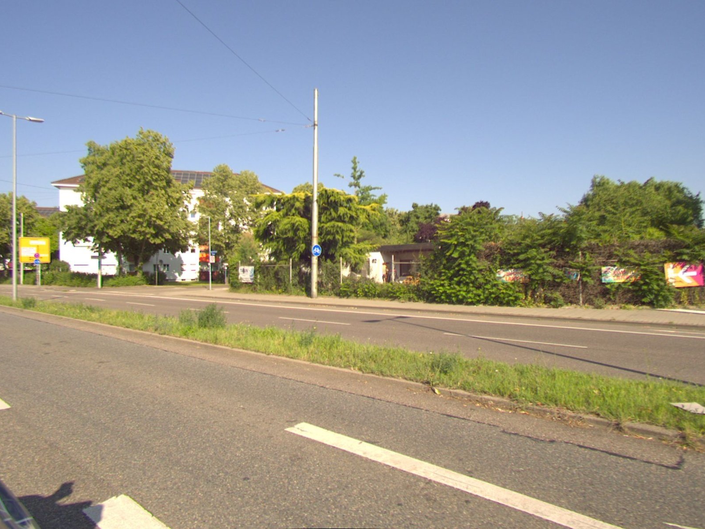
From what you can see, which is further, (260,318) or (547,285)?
(547,285)

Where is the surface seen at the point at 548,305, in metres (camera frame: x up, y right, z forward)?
(-1.50, 7.41, 16.92)

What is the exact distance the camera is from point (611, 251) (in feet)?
54.6

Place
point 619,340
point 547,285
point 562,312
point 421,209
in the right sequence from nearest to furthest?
point 619,340, point 562,312, point 547,285, point 421,209

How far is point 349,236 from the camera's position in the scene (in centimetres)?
2382

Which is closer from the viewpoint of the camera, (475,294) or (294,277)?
(475,294)

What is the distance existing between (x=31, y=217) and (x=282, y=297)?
193 feet

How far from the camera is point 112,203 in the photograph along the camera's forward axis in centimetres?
3954

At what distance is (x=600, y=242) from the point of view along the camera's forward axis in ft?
54.7

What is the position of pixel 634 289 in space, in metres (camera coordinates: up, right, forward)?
(-0.90, 10.18, 16.28)

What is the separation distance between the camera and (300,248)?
24.6 m

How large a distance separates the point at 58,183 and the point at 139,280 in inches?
1161

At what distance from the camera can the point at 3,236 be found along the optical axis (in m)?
58.3

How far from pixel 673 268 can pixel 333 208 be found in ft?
48.3

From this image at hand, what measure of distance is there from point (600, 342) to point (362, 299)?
13402 mm

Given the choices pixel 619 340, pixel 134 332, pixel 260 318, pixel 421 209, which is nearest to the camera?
pixel 619 340

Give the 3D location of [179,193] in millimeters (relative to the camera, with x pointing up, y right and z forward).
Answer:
(8639, -21544, 54148)

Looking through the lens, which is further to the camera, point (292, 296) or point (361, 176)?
point (361, 176)

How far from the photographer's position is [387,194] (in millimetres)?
43931

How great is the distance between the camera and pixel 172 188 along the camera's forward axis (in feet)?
144

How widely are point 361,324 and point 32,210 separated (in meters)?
71.0

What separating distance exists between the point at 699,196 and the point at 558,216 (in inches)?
1422

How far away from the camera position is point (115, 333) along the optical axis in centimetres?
1014
